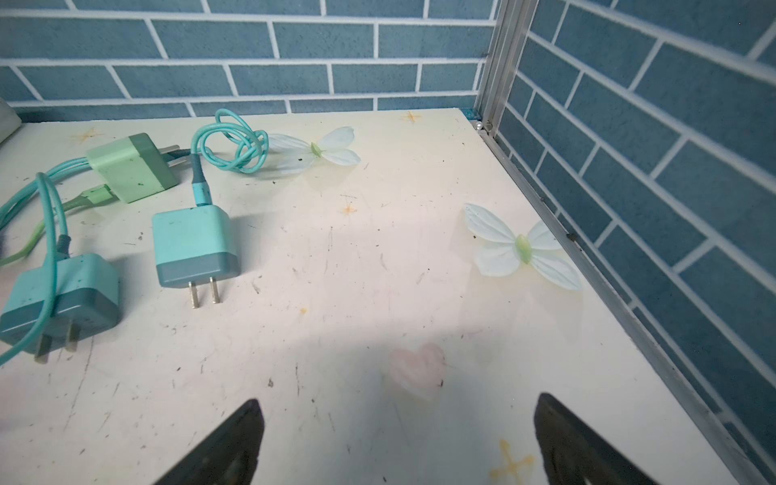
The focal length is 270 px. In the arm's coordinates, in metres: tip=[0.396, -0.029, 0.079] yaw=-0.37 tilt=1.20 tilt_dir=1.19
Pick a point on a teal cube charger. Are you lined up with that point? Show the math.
Teal cube charger: pixel (195, 249)
Spot straight below the gripper: (387, 447)
Error right in the image ~ -0.127 m
Error up in the image ~ 0.095 m
Image right, in the arm's axes = (cos(yaw), sin(yaw)) = (cos(-0.37), sin(-0.37)) = (0.932, -0.362)
Image up, in the arm's axes = (-sin(yaw), cos(yaw)) = (0.362, 0.932)
Move = error right * image right + error up * image up = -0.127 * (0.932, -0.362) + 0.095 * (0.362, 0.932) = (-0.084, 0.135) m
Target = tip + move = (0.396, -0.029) + (-0.084, 0.135) = (0.312, 0.106) m
Length of the move = sqrt((-0.084)**2 + 0.135**2) = 0.159 m
Lined up (within 0.02 m)? 0.159 >= 0.02, so no
